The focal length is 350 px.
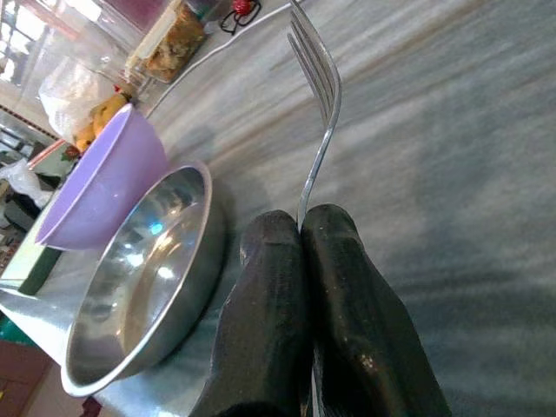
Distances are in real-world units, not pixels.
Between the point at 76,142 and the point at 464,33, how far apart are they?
827 millimetres

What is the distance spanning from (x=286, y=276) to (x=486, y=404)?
0.059m

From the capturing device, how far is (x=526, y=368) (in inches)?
3.02

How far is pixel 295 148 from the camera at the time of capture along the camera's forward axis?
19.1 cm

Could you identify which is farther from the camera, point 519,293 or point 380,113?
point 380,113

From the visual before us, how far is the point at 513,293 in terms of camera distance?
0.086 meters

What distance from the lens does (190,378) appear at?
158 millimetres

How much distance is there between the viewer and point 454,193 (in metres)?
0.111

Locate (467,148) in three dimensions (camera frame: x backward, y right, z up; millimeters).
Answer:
(-116, 65, 18)

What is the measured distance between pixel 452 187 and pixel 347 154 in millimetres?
55

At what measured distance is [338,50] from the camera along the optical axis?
212mm

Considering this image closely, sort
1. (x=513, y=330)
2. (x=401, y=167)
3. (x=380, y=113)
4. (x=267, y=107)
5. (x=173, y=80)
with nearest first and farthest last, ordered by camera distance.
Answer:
1. (x=513, y=330)
2. (x=401, y=167)
3. (x=380, y=113)
4. (x=267, y=107)
5. (x=173, y=80)

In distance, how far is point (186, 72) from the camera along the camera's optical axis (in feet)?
1.721

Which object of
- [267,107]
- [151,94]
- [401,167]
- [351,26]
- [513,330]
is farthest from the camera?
[151,94]

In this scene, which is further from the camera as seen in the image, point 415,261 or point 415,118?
point 415,118

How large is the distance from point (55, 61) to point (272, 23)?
653 millimetres

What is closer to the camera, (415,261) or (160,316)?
(415,261)

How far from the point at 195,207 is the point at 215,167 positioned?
0.039m

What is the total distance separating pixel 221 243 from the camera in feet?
0.618

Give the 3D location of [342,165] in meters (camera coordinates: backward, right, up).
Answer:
(-0.156, 0.030, 0.017)

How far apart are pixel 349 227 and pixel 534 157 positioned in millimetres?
59

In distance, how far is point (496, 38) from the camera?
129mm

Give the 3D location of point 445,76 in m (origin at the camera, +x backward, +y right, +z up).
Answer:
(-0.139, 0.069, 0.052)
